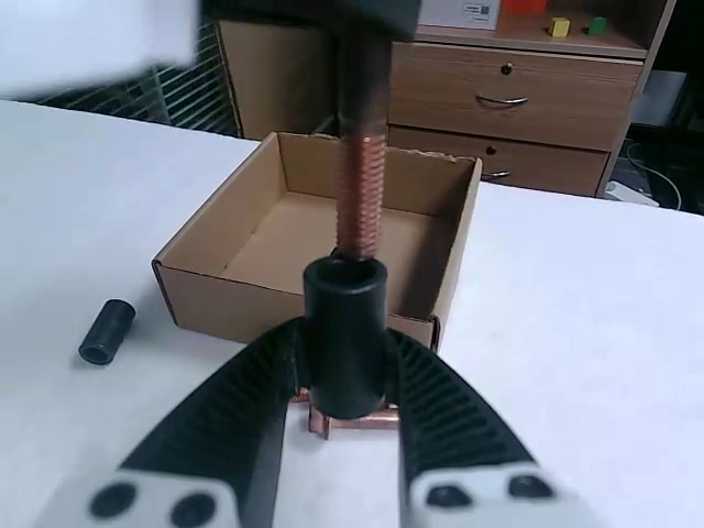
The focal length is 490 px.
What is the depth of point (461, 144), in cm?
132.3
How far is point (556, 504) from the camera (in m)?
0.07
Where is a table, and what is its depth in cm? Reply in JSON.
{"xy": [582, 329], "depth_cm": 29.8}
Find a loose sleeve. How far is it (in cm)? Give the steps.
Pixel: (107, 329)
Opposite edges: (89, 364), (125, 302)
Size in the image = √((125 − 89)² + (364 − 302)²) = 72 px
Actual size ≈ 3.9 cm
Distance from the camera = focal length × actual size / size in the image = 490 × 3.9 / 72 = 26.5 cm
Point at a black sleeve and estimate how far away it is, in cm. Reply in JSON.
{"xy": [347, 314], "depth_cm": 11.6}
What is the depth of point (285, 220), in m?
0.39
